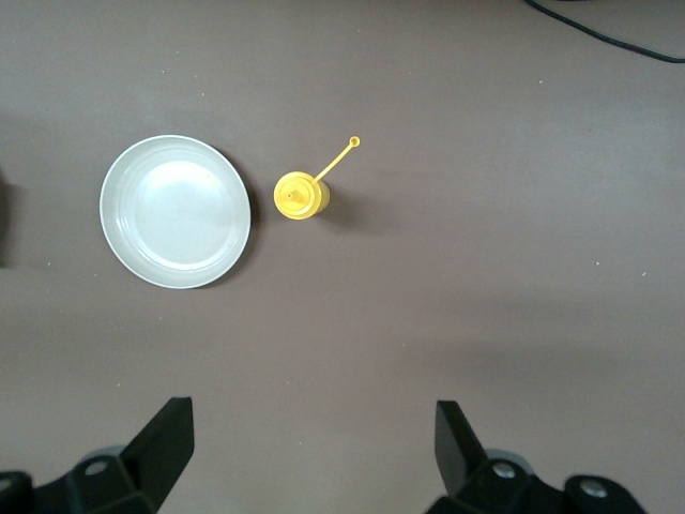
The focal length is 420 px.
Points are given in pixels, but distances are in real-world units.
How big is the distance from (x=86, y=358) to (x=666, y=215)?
0.828 m

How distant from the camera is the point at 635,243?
0.548m

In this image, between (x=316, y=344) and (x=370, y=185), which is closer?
(x=370, y=185)

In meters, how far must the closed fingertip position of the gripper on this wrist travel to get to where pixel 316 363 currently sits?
0.433

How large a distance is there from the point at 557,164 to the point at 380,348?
339mm

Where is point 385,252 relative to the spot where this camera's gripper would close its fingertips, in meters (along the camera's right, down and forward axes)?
(0.066, -0.069, 0.395)

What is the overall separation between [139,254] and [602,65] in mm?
648

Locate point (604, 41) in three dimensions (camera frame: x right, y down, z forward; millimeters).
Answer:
(324, -272, 513)

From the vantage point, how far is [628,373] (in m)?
0.575

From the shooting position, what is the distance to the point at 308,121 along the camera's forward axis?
53.6cm

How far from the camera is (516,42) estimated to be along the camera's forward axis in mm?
515

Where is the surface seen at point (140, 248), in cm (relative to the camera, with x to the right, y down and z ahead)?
(-27.7, -1.3, 55.9)

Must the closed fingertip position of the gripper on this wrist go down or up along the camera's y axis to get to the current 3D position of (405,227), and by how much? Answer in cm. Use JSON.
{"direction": "up", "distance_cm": 10.1}

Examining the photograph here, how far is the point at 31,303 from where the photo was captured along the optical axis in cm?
58.7

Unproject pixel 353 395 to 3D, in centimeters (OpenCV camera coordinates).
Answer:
(1.2, 19.6, 59.2)

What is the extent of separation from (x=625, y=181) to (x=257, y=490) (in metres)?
0.679

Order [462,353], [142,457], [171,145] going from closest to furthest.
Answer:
[142,457]
[171,145]
[462,353]

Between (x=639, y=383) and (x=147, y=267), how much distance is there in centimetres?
70.2

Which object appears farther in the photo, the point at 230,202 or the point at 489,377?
the point at 489,377

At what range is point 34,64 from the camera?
537 mm

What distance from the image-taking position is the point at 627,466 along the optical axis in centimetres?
59.6

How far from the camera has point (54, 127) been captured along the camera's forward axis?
0.548 metres

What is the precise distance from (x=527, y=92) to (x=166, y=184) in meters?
0.483

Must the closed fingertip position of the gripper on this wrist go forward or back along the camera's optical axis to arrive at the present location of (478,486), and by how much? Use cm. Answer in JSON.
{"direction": "back", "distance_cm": 6.5}

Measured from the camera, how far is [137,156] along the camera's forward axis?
1.750ft

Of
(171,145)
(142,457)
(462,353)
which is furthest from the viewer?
(462,353)

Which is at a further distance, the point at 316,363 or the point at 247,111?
the point at 316,363
